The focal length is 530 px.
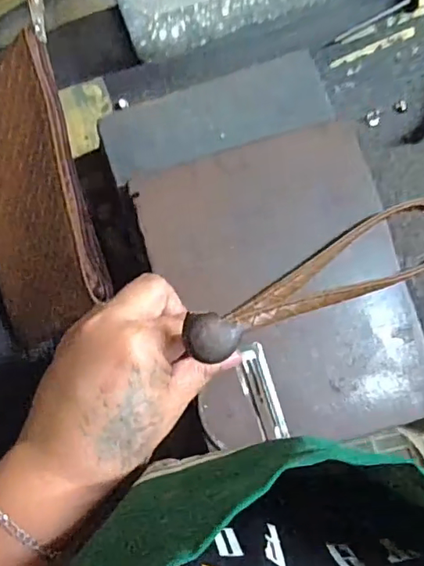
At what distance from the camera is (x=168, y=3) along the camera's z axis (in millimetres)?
453

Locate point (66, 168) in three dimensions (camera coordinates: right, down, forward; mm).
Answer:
(-98, -75, 353)

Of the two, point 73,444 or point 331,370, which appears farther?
point 331,370

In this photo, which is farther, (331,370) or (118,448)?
(331,370)

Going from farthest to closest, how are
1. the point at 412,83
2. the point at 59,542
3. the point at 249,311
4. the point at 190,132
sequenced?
the point at 412,83
the point at 190,132
the point at 249,311
the point at 59,542

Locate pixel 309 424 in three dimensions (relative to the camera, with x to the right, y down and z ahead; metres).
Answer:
(0.053, 0.078, 0.291)

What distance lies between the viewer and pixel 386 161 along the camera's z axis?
0.431m

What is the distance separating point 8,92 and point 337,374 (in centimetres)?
29.4

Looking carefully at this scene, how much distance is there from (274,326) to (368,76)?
24.1 cm

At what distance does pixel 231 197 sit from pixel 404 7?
0.239m

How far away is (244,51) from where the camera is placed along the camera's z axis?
1.465 feet

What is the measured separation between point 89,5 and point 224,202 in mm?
265

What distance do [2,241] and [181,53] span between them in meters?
0.204

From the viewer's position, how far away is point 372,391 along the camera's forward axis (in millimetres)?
300

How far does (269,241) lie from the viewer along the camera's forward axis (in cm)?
31.4

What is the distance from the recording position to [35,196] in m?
0.367

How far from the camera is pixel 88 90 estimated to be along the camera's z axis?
1.381 ft

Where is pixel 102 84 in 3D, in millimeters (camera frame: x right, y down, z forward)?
(-87, -151, 423)

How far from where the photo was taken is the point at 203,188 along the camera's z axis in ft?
1.046

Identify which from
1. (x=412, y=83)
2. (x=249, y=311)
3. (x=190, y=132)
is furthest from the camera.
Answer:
(x=412, y=83)

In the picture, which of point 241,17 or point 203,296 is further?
point 241,17

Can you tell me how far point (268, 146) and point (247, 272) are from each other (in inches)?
3.02

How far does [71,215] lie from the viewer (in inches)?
13.52
